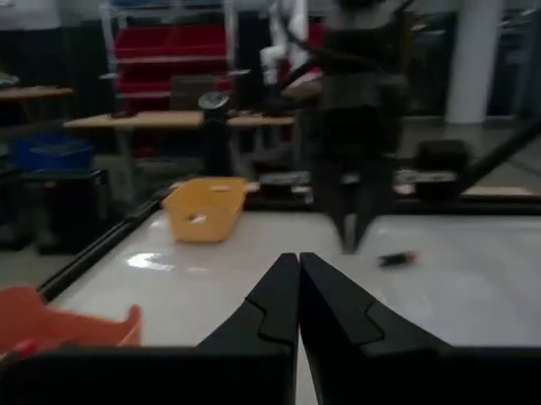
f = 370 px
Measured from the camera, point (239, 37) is 3586 millimetres away.
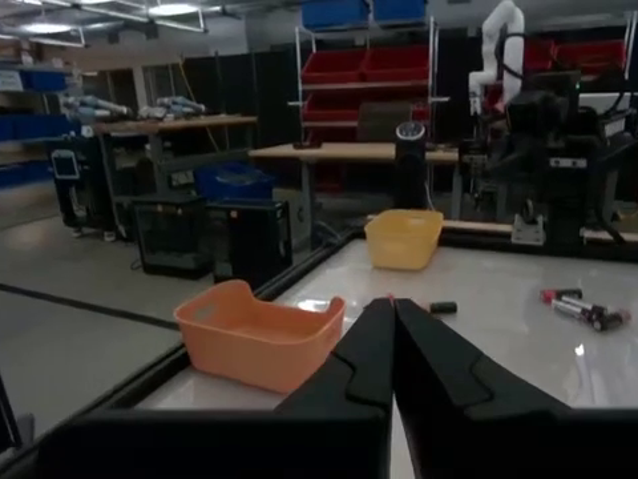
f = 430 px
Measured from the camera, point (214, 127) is 4319 millimetres away.
